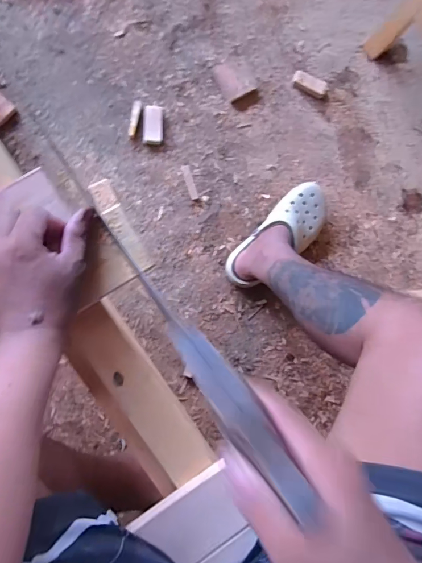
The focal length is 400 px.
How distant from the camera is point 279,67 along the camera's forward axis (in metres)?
0.92

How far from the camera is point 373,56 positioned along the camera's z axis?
93.9 centimetres

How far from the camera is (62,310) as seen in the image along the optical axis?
0.37 m

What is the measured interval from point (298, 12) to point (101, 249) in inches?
33.64

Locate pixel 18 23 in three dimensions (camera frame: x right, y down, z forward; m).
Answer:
(-0.405, -0.543, 0.843)

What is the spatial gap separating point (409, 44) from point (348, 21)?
7.12 inches

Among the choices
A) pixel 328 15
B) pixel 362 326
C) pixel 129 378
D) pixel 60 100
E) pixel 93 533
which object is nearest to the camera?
pixel 93 533

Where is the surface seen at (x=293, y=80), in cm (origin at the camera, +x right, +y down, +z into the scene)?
(19.1, -46.3, 92.4)

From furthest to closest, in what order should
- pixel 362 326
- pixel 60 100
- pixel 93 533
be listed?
pixel 60 100 > pixel 362 326 > pixel 93 533

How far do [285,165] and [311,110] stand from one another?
0.15 metres

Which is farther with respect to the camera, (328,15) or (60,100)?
(328,15)

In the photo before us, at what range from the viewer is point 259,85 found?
35.58 inches

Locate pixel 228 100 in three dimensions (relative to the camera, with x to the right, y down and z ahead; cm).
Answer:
(4.0, -40.3, 89.5)

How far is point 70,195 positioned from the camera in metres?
0.84

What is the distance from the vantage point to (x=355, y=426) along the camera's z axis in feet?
1.43

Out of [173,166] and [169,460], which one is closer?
[169,460]

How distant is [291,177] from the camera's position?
3.003 ft

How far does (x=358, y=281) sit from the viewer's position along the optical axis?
22.31 inches

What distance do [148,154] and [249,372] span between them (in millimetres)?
520

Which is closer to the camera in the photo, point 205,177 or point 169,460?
point 169,460

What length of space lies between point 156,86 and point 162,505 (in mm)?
798

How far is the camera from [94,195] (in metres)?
0.82

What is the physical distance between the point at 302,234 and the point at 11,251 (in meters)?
0.65
